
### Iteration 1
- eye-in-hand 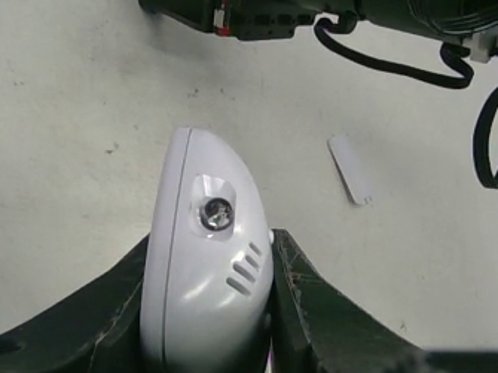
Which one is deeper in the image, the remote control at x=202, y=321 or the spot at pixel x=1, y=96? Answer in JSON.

{"result": "spot at pixel x=1, y=96"}

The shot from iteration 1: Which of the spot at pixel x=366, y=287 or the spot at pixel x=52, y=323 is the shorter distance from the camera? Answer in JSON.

{"result": "spot at pixel x=52, y=323"}


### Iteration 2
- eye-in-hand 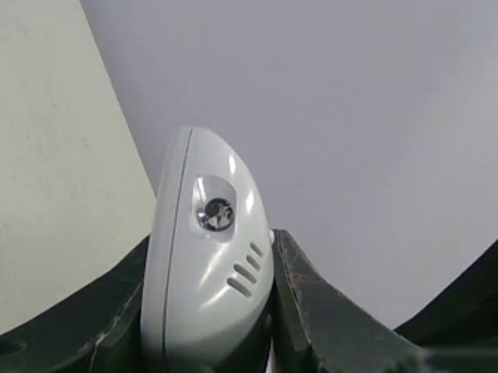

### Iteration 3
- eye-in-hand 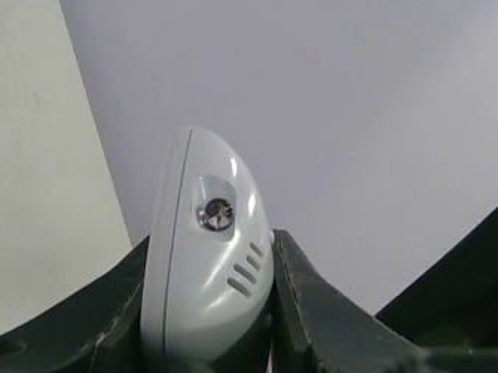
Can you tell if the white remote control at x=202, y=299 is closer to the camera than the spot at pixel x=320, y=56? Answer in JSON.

{"result": true}

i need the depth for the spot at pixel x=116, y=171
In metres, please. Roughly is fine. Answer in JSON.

{"result_m": 0.86}

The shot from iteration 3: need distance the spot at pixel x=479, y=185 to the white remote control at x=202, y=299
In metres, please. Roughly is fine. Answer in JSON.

{"result_m": 0.79}

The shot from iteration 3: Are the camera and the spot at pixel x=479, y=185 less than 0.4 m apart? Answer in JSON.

{"result": false}

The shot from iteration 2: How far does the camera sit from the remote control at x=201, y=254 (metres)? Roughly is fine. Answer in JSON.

{"result_m": 0.09}

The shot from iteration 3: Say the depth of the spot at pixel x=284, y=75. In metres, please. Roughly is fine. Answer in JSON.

{"result_m": 0.84}

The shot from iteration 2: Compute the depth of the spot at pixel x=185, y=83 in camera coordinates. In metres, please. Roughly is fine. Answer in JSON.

{"result_m": 0.90}

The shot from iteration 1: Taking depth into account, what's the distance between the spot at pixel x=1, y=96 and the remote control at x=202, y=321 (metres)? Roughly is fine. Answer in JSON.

{"result_m": 0.24}

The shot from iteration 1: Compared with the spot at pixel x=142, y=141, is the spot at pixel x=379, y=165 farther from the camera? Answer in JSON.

{"result": true}

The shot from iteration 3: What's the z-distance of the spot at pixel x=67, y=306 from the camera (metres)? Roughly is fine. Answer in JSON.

{"result_m": 0.09}

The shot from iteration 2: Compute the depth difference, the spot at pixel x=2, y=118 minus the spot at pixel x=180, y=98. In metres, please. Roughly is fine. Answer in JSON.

{"result_m": -0.37}

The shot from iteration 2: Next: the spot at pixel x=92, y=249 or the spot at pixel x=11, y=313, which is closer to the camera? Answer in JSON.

{"result": "spot at pixel x=11, y=313"}

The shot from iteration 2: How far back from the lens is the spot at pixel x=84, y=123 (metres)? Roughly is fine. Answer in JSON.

{"result_m": 0.71}

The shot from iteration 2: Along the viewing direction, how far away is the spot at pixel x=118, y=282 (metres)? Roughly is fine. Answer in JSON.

{"result_m": 0.10}

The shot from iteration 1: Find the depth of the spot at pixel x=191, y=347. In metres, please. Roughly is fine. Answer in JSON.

{"result_m": 0.09}

